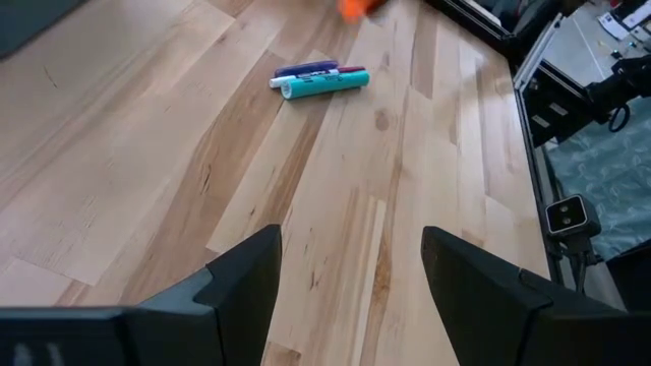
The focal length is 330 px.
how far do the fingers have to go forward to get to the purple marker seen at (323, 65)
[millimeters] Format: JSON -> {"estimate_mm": 301}
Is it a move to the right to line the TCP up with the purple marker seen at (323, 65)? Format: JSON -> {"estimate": false}
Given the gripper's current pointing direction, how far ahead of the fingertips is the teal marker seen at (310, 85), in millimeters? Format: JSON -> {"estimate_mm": 259}
